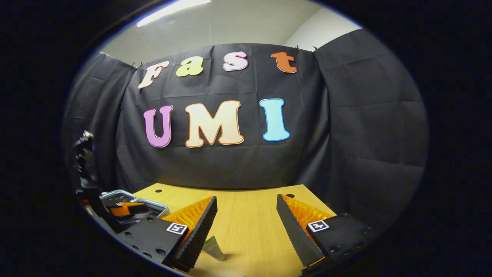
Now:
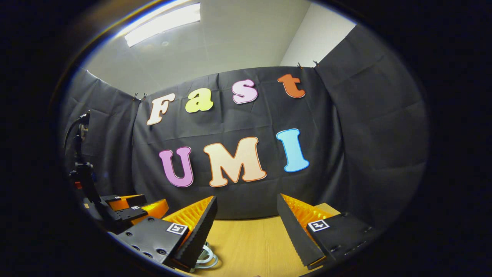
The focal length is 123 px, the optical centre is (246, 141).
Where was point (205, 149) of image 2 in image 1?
[187, 108]
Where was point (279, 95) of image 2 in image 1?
[270, 68]
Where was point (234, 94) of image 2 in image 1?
[225, 62]
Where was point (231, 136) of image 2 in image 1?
[214, 98]
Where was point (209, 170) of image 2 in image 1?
[187, 130]
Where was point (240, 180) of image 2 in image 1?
[216, 142]
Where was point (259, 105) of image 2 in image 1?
[247, 74]
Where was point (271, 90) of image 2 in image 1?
[262, 63]
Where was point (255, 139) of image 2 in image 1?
[237, 103]
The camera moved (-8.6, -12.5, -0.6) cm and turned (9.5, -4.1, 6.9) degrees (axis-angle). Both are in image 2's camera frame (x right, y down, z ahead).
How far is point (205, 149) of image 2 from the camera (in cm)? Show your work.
In image 1: (187, 108)
Lens distortion: too large to triangulate
Depth by eye ≈ 76.3 cm
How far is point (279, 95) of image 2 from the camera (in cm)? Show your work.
In image 1: (270, 68)
Lens distortion: too large to triangulate
Depth by eye ≈ 88.2 cm
